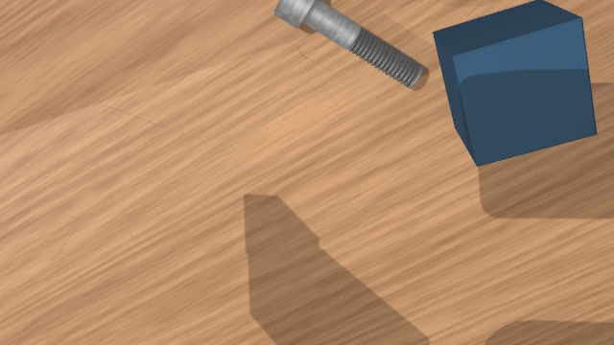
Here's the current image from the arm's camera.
[request] how far is it the cube at x=517, y=80 to the bolt at x=350, y=37
Options: 2.7 cm | 4.6 cm
[reply] 4.6 cm
[request] Can you tell me which is farther away, the spot at pixel x=572, y=297 or the cube at x=517, y=80?
Options: the cube at x=517, y=80 | the spot at pixel x=572, y=297
[reply] the spot at pixel x=572, y=297
[request] From where this photo was taken, how far away is the bolt at x=350, y=37?
Options: 4.9 cm | 29.1 cm | 16.1 cm | 8.9 cm
[reply] 16.1 cm
